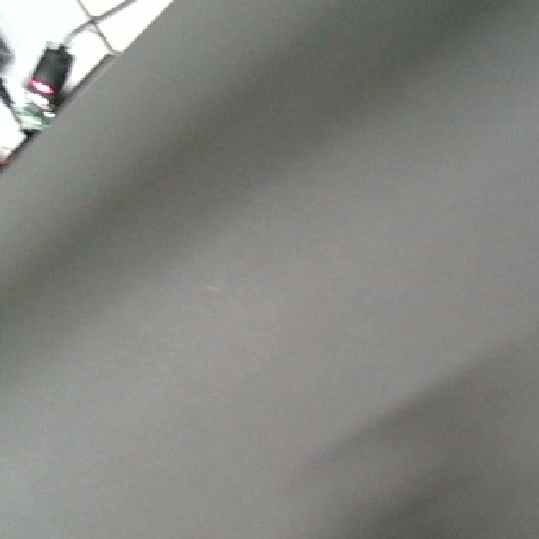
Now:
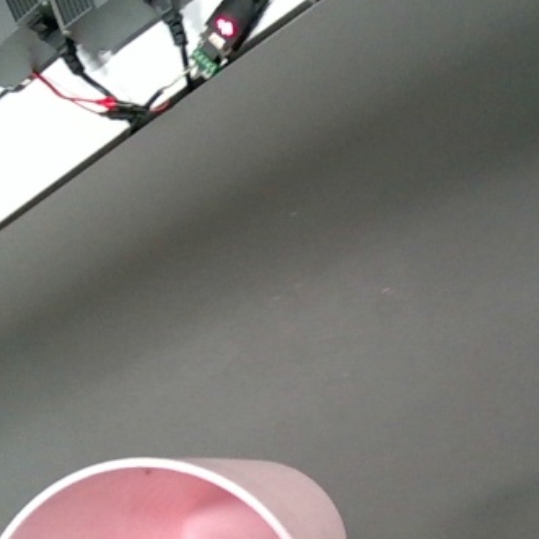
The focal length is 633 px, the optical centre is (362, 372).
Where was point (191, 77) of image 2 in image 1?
[27, 130]
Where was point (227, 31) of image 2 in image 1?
[44, 90]
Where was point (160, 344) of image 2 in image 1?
[50, 352]
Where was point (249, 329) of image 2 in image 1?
[116, 332]
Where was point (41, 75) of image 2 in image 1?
out of view
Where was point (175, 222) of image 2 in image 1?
[39, 252]
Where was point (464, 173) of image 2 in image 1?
[251, 188]
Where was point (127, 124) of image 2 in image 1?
out of view
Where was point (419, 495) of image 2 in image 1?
[266, 441]
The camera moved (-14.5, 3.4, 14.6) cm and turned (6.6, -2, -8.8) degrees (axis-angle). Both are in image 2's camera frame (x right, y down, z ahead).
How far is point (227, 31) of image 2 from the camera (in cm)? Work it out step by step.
Same point in image 1: (44, 90)
Lens distortion: small
With the camera's turn undone = (44, 90) rotated by (-6.6, 2, 8.8) degrees = (123, 137)
Disparity in y = 137 - 31 = 106 px
Pixels from centre = 137 - 372 = -235 px
Depth = (focal length * move down - pixels from centre * move ahead) / disparity = (633 * 3.4 - (-235) * 14.6) / 106 = (2152.2 - (-3431)) / 106 = 5583.2 / 106 = 52.7 cm
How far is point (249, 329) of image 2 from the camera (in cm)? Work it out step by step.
Same point in image 1: (116, 332)
Lens distortion: small
With the camera's turn undone = (116, 332) rotated by (-6.6, 2, 8.8) degrees = (145, 370)
Disparity in x = 145 - 249 = -104 px
Pixels from centre = 145 - 362 = -217 px
Depth = (focal length * move right - pixels from centre * move ahead) / disparity = (633 * (-14.5) - (-217) * 14.6) / (-104) = (-9178.5 - (-3168.2)) / (-104) = -6010.3 / (-104) = 57.8 cm
